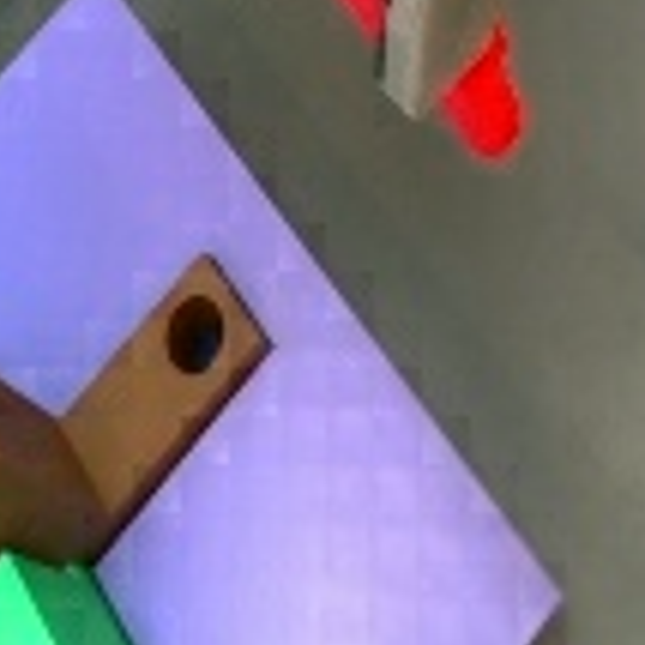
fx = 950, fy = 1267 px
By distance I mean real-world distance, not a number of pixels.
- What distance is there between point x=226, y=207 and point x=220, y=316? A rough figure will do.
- around 1 in
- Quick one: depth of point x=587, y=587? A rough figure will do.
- around 13 in
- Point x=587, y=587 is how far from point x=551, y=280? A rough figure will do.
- around 3 in
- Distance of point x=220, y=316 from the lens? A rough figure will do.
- around 12 in
